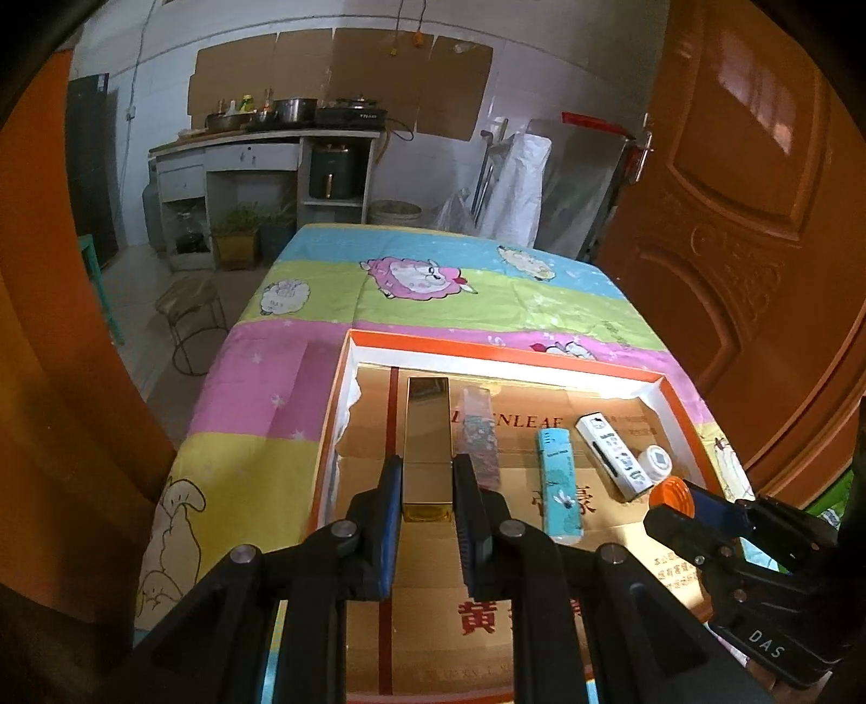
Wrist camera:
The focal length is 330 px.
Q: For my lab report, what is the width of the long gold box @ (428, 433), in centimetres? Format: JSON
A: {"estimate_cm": 1.8}
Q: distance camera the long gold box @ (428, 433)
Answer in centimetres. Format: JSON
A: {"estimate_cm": 12.6}
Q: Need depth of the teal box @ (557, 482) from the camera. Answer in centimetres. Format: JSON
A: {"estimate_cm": 18.8}
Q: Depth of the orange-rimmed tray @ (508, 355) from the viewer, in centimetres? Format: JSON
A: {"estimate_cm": 25.3}
